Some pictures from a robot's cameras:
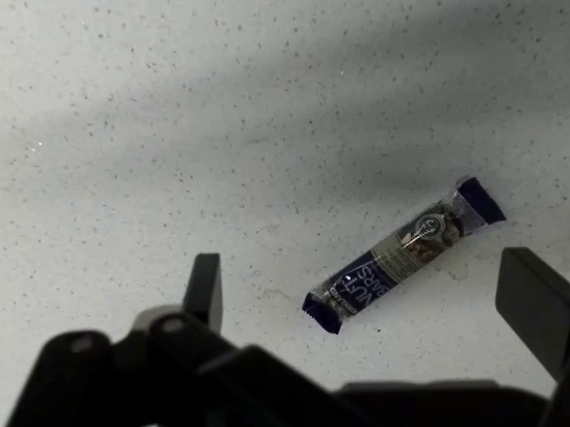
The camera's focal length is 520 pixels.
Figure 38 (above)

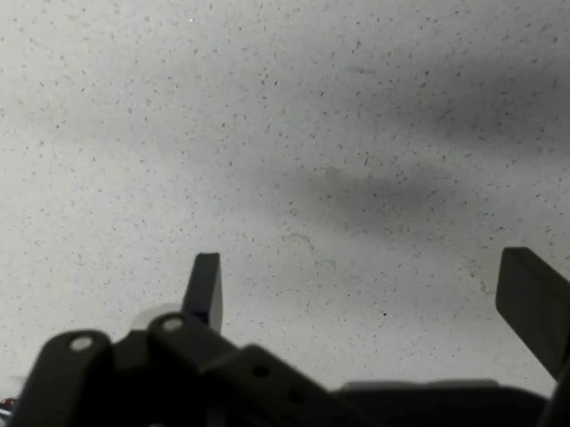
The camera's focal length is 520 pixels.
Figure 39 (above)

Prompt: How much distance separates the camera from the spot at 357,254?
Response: Its depth is about 15.2 inches.

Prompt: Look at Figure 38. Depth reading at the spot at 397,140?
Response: Approximately 14.0 inches.

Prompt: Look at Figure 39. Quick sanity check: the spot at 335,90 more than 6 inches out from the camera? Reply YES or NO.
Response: YES.

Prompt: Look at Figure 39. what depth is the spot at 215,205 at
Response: Somewhere near 14.8 inches.

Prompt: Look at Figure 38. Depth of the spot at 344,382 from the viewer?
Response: About 18.2 inches.

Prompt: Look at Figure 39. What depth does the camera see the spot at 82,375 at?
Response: Depth: 3.8 inches.

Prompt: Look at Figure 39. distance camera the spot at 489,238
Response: Depth: 14.5 inches.

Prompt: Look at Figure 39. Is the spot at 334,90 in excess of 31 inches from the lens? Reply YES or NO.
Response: NO.

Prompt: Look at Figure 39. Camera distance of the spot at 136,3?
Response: 12.3 inches or so.

